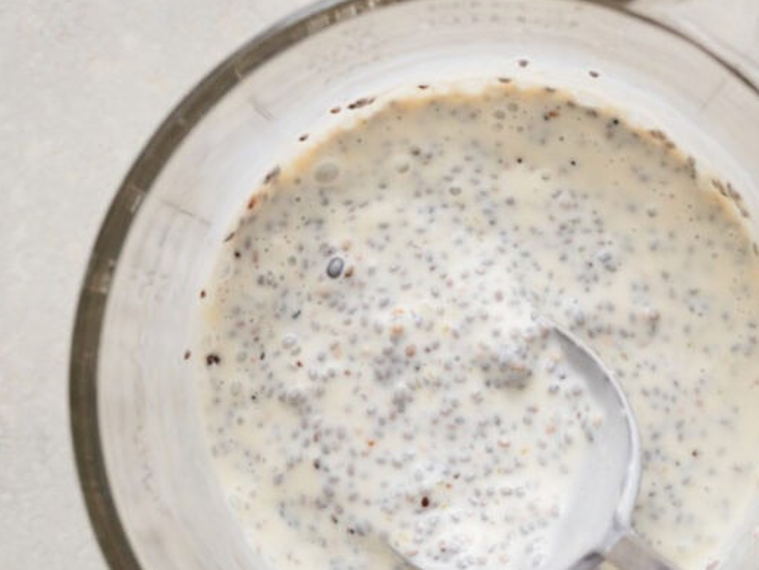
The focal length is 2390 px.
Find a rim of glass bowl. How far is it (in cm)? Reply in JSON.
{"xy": [165, 150], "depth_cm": 44.5}
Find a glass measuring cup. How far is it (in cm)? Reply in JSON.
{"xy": [203, 557], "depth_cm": 46.4}
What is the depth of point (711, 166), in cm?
47.7
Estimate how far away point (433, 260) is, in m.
0.473
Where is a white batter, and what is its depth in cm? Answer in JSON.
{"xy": [470, 369], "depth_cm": 46.6}
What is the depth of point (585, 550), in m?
0.452
